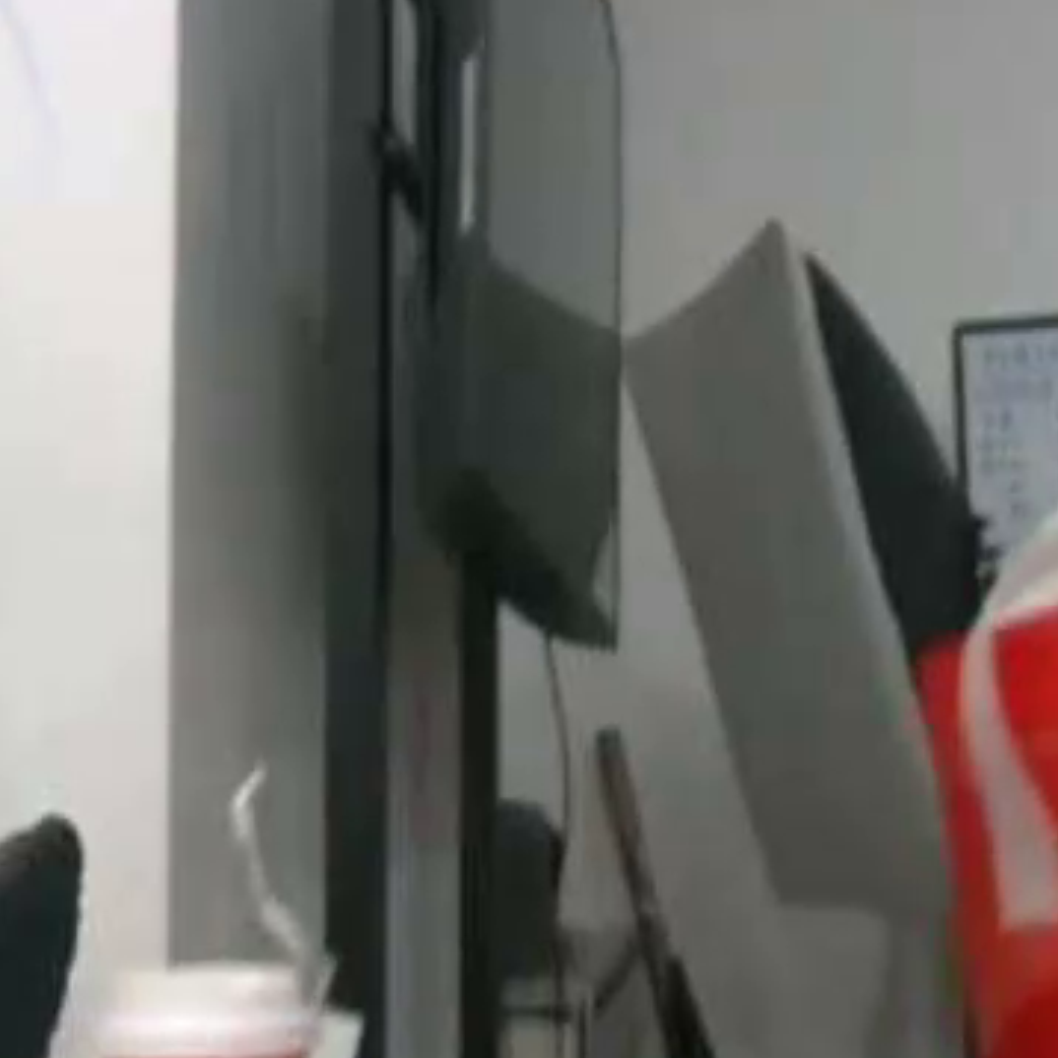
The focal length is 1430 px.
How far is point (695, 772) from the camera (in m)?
3.263
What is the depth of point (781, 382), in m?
1.784
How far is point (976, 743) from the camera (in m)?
0.410
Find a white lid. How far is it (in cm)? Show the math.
Pixel: (178, 1015)
Edges: (104, 1015), (317, 1015)
Span in the image = 317 - 104 = 213 px
True span ≈ 7.8 cm
Distance = focal length · true span / span in the image = 1430 · 7.8 / 213 = 52.4 cm
